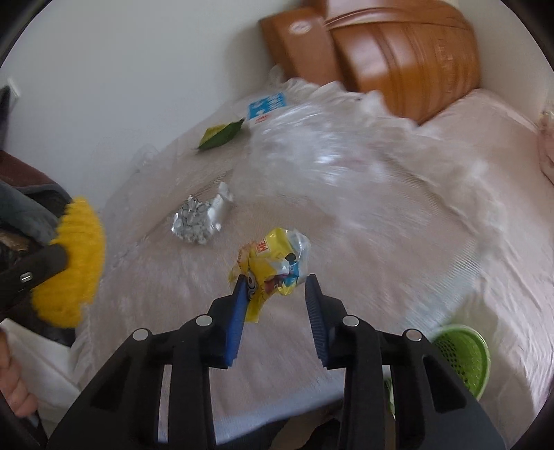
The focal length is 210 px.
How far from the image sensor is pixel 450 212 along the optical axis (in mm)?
173

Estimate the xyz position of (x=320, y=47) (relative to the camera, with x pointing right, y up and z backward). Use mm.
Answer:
(104, 431, -364)

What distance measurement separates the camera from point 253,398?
149mm

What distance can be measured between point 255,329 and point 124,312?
0.720ft

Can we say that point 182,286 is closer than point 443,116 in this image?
Yes

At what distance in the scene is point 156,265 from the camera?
0.268 meters

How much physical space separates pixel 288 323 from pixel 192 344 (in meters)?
0.129

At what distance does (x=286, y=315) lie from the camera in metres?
0.184

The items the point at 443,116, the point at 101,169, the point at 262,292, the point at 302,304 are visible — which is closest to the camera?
the point at 262,292

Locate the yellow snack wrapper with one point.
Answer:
(274,267)

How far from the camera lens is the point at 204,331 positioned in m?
0.072

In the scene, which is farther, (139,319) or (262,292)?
(139,319)

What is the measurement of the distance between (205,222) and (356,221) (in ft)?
0.573

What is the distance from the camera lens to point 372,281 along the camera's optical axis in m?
0.174

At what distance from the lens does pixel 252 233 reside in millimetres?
242

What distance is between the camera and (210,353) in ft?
0.212

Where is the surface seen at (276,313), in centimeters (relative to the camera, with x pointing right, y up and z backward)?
(0.0, -7.9, -18.8)

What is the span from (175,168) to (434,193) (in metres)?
0.436
